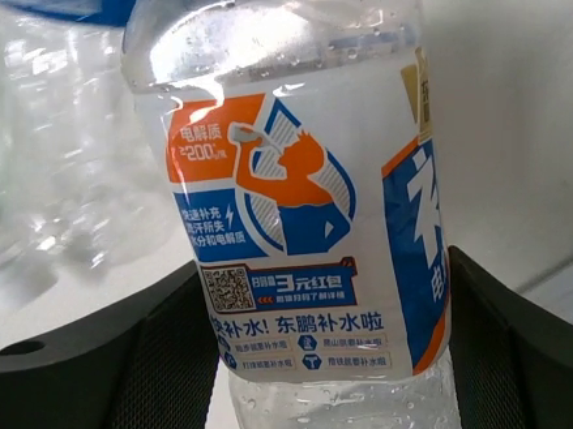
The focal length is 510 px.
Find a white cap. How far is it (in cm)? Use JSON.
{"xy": [13, 284], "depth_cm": 25.4}
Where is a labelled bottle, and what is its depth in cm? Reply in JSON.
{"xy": [274, 63], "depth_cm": 8.8}
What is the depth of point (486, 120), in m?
0.164
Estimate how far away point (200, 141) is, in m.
0.092
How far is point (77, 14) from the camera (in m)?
0.138
